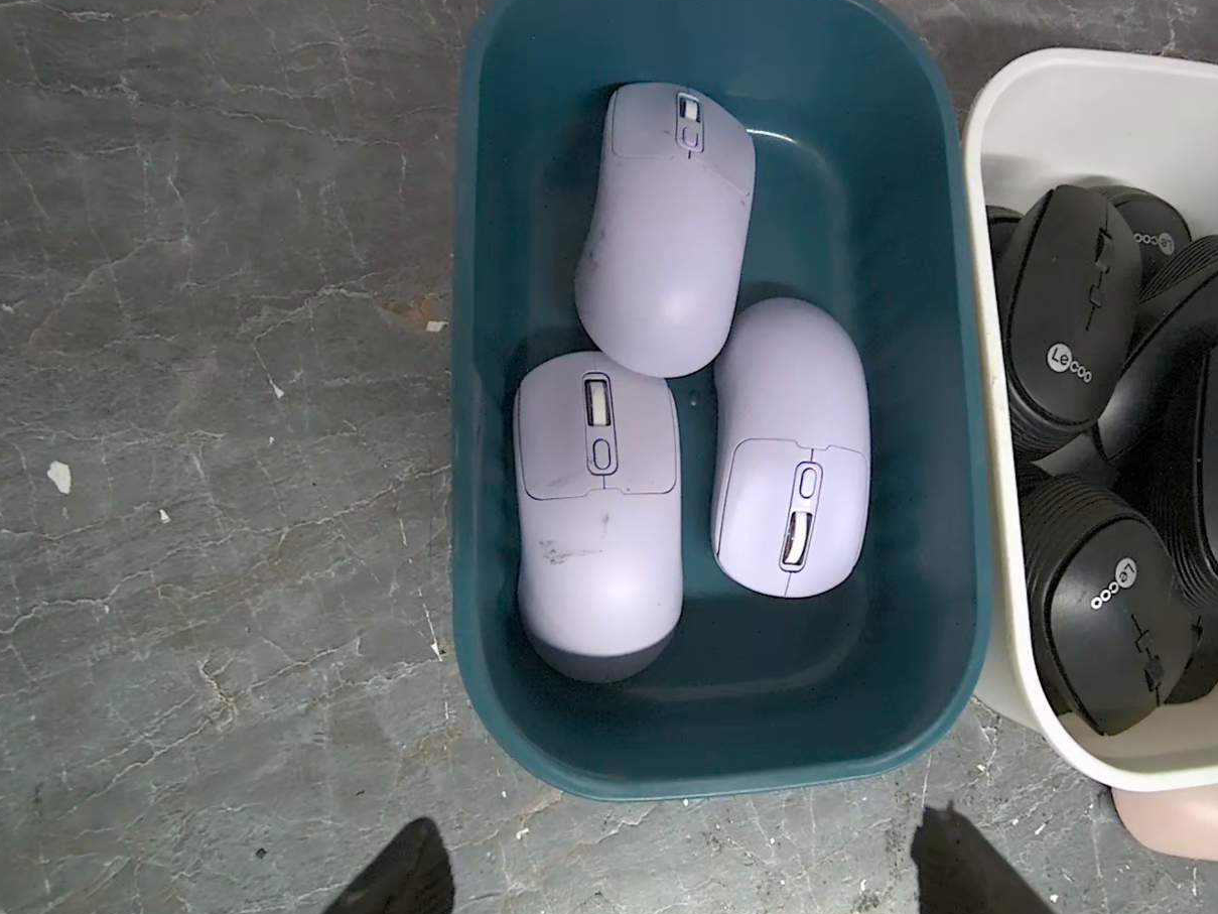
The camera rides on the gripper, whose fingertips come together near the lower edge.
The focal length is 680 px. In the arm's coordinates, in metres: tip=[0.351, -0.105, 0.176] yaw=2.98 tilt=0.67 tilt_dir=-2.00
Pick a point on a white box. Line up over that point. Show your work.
White box: pixel (1188, 104)
Spot straight below the gripper: (602, 711)
Gap right in the picture ≈ 0.227 m
Gap up in the picture ≈ 0.220 m
Picture right, in the arm's axes = (cos(yaw), sin(yaw)) = (cos(2.98), sin(2.98)) = (-0.987, 0.161)
Picture up, in the arm's axes = (-sin(yaw), cos(yaw)) = (-0.161, -0.987)
Move = gap right × picture right + gap up × picture up = 0.227 × (-0.987, 0.161) + 0.220 × (-0.161, -0.987) = (-0.259, -0.181) m
New position = tip + move = (0.351, -0.105) + (-0.259, -0.181) = (0.092, -0.286) m
Distance to move = √((-0.259)² + (-0.181)²) = 0.316 m
Lined up before moving (within 0.02 m)? 0.316 ≥ 0.02, so no
